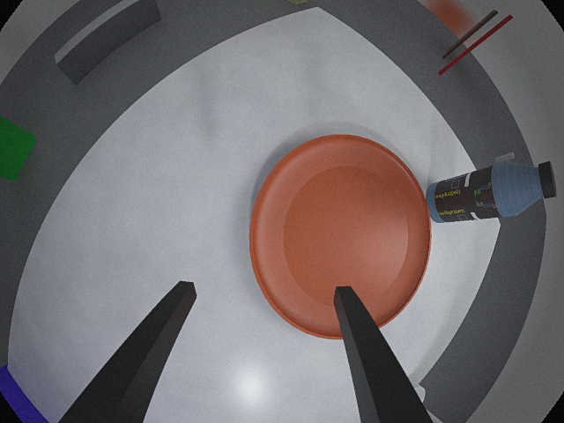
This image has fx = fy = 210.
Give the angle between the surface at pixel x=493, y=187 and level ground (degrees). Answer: 90 degrees
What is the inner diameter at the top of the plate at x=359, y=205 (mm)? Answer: 189 mm
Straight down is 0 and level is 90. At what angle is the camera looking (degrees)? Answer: 11 degrees
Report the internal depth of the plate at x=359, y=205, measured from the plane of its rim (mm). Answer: 11 mm
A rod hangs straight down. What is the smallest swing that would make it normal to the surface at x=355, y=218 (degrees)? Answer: 0 degrees
